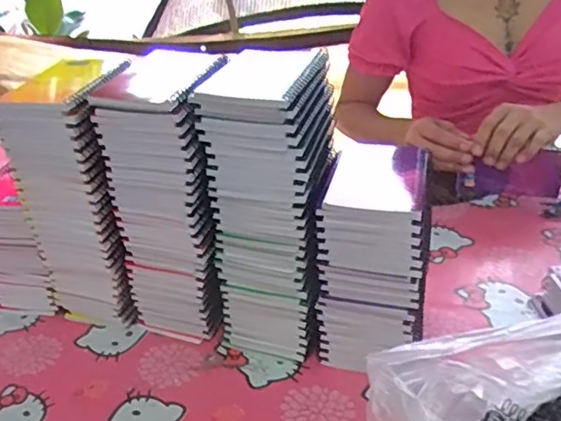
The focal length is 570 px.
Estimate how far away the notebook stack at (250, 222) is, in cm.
57.3
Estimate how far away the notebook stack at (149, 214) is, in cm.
60.6
